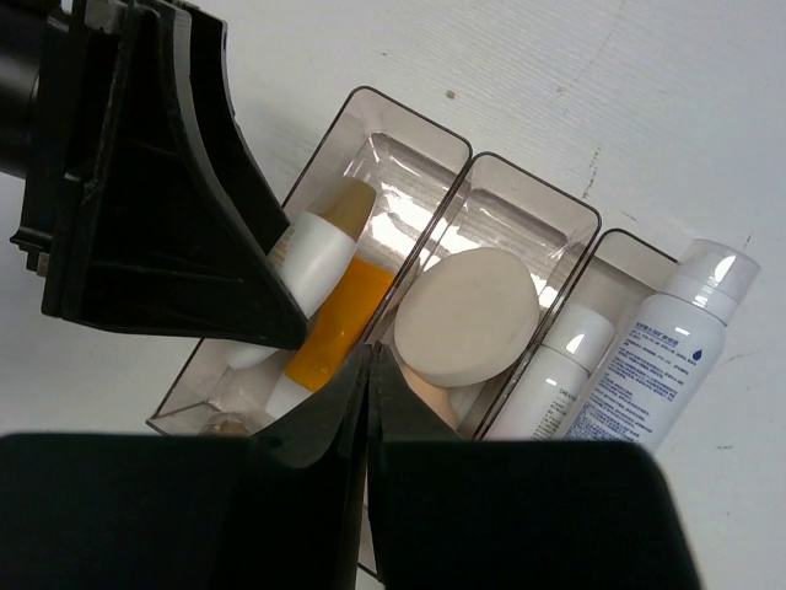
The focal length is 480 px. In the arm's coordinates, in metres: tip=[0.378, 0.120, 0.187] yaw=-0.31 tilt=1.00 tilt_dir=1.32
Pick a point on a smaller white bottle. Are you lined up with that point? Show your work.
Smaller white bottle: pixel (580, 337)
Going straight down, the gripper lands at: (405, 354)
Offset right in the picture ≈ 0.101 m
Offset up in the picture ≈ 0.011 m
Picture right, in the arm's axes = (cos(yaw), sin(yaw)) = (cos(-0.31), sin(-0.31)) = (0.952, -0.305)
Picture up, in the arm's axes = (-sin(yaw), cos(yaw)) = (0.305, 0.952)
Move = offset right * picture right + offset up * picture up = 0.101 * (0.952, -0.305) + 0.011 * (0.305, 0.952) = (0.100, -0.020) m
Target = tip + move = (0.378, 0.120) + (0.100, -0.020) = (0.478, 0.100) m
Length of the move = sqrt(0.100^2 + (-0.020)^2) = 0.102 m
Lined up (within 0.02 m)? 0.102 >= 0.02, so no
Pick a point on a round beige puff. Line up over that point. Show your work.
Round beige puff: pixel (468, 316)
Going straight down, the gripper lands at: (405, 354)
Offset right in the picture ≈ 0.038 m
Offset up in the picture ≈ 0.023 m
Picture right, in the arm's axes = (cos(yaw), sin(yaw)) = (cos(-0.31), sin(-0.31)) = (0.952, -0.305)
Picture up, in the arm's axes = (-sin(yaw), cos(yaw)) = (0.305, 0.952)
Move = offset right * picture right + offset up * picture up = 0.038 * (0.952, -0.305) + 0.023 * (0.305, 0.952) = (0.043, 0.010) m
Target = tip + move = (0.378, 0.120) + (0.043, 0.010) = (0.421, 0.130) m
Length of the move = sqrt(0.043^2 + 0.010^2) = 0.044 m
Already lined up (within 0.02 m)? 0.044 >= 0.02, so no
